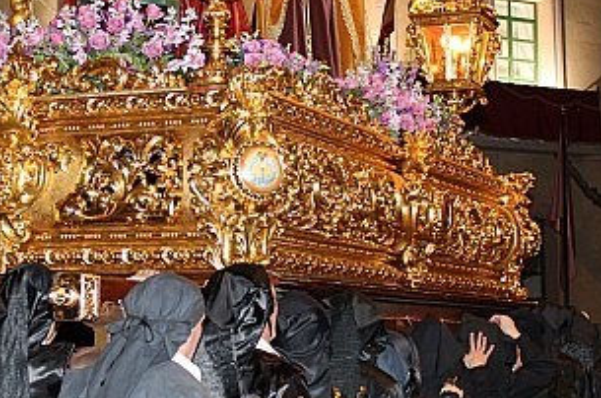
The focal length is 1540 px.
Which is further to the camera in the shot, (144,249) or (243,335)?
(144,249)

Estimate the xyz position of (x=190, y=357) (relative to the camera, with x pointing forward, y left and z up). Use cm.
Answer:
(434, 31, -45)

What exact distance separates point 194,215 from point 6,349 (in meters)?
1.76

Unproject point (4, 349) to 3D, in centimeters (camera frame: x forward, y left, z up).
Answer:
(529, 103, -52)

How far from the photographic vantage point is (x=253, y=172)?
6823 millimetres

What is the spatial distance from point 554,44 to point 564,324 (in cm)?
1804

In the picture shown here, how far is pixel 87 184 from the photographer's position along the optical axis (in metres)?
7.15

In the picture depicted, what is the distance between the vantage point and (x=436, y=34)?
10.5m

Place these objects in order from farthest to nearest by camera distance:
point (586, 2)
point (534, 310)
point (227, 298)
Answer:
point (586, 2)
point (534, 310)
point (227, 298)

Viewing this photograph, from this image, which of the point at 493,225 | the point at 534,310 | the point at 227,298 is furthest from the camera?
the point at 493,225

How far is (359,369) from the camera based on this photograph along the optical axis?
19.5 feet

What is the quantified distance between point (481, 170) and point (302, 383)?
209 inches

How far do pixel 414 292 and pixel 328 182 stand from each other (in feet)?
4.49

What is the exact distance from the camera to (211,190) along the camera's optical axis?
687 cm

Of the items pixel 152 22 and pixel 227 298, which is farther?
pixel 152 22

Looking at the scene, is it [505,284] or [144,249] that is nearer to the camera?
[144,249]

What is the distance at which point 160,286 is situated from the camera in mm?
4202

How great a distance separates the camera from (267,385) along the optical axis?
507 cm

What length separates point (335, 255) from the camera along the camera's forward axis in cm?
776

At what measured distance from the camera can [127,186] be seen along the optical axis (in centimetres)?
705

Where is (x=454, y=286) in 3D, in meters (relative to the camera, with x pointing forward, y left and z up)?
(9.52, -0.94, -0.54)

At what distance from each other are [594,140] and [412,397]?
1965 cm

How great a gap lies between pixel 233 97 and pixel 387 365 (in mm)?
1406
